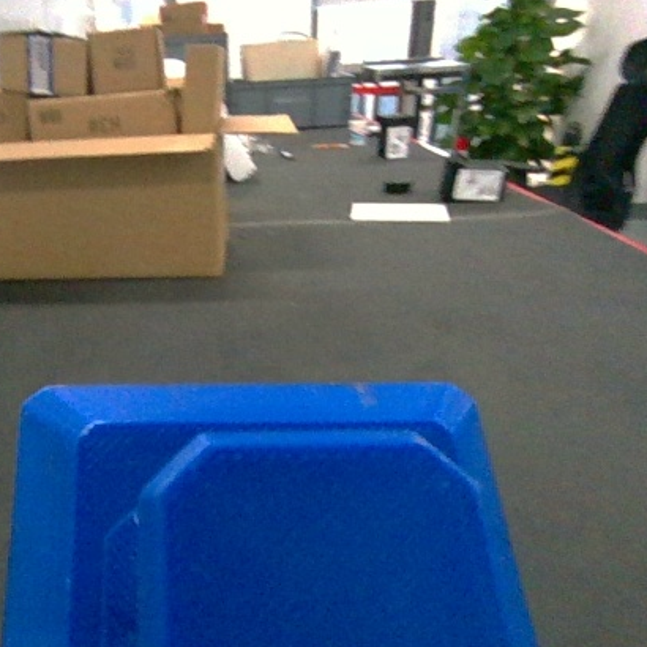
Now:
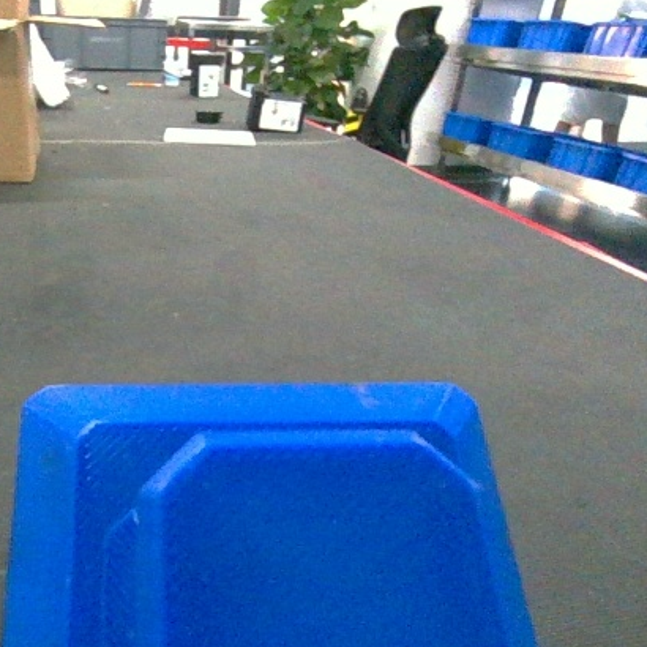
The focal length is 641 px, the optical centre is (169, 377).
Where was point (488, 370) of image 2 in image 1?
out of view
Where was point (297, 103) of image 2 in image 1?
[497, 170]
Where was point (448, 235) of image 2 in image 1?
out of view
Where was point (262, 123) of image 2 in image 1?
[457, 194]
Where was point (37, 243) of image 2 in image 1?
[226, 350]
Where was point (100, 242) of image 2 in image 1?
[286, 349]
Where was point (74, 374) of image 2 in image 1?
hidden
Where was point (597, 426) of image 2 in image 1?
out of view
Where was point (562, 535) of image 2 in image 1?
out of view
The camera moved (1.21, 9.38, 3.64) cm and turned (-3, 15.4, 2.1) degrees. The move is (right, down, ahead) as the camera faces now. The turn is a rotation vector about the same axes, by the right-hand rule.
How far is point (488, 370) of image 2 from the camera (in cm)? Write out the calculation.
In image 1: out of view, so can't triangulate
Depth ~ 59.0 cm
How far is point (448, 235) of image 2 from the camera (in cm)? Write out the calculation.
In image 1: out of view, so can't triangulate
Depth ~ 94.2 cm
